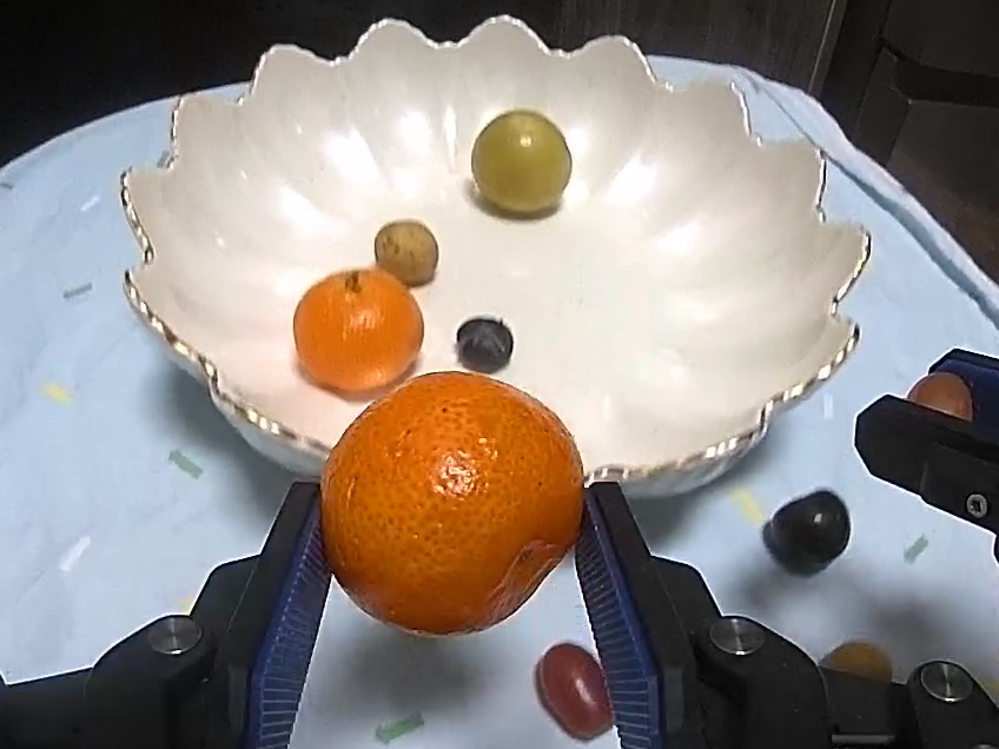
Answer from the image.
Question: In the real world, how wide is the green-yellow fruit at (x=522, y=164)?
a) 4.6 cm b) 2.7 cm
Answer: a)

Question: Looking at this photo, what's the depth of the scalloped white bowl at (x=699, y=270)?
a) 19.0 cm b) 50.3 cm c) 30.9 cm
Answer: c)

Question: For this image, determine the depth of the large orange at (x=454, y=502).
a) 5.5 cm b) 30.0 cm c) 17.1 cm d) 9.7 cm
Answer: d)

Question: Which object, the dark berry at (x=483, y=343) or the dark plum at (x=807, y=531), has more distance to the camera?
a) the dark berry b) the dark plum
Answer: a)

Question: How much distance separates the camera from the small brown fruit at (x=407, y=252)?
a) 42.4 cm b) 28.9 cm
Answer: b)

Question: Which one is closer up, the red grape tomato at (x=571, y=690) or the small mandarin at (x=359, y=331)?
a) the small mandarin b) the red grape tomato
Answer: b)

